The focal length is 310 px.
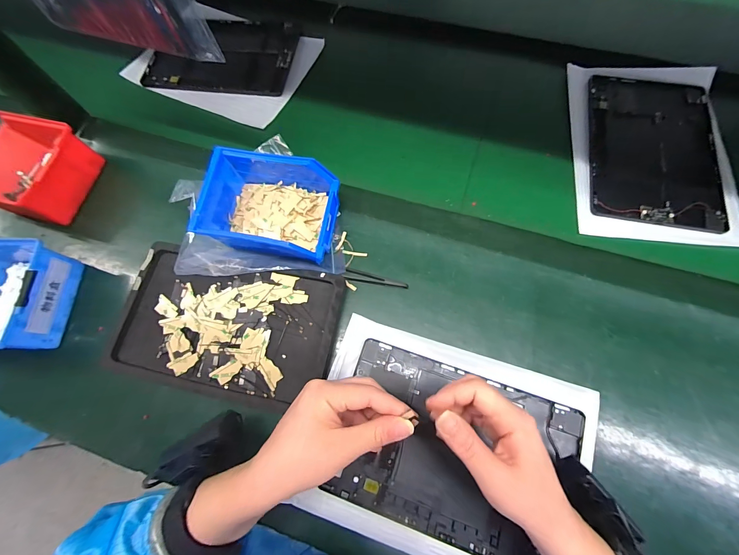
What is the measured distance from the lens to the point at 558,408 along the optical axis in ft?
1.06

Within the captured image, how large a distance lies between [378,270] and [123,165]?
1.457ft

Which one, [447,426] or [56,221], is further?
[56,221]

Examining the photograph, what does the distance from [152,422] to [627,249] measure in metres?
0.59

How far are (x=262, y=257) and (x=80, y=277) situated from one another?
0.908 feet

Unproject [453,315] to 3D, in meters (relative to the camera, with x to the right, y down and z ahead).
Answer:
(0.097, 0.044, 0.360)

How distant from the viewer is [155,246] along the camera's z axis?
39.6 centimetres

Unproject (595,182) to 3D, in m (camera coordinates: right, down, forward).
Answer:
(0.300, -0.126, 0.414)

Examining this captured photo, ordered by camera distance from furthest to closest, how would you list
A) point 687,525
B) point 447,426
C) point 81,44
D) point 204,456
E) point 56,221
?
1. point 81,44
2. point 56,221
3. point 687,525
4. point 204,456
5. point 447,426

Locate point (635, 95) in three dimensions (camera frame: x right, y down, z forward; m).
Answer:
(0.396, -0.271, 0.465)

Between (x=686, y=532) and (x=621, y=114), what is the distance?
1.663ft

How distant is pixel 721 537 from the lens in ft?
0.93

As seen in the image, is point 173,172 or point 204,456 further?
point 173,172

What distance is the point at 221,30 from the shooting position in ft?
1.77

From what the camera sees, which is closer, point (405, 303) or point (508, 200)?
point (405, 303)

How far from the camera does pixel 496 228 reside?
39.1 cm

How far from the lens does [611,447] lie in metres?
0.31

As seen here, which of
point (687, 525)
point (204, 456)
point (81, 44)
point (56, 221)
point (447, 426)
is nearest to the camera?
point (447, 426)

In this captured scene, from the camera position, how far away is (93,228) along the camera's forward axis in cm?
46.5

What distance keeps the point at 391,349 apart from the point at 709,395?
1.091ft

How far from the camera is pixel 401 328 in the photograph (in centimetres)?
36.0

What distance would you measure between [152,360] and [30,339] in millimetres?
147

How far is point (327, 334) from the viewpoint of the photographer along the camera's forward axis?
1.114 ft
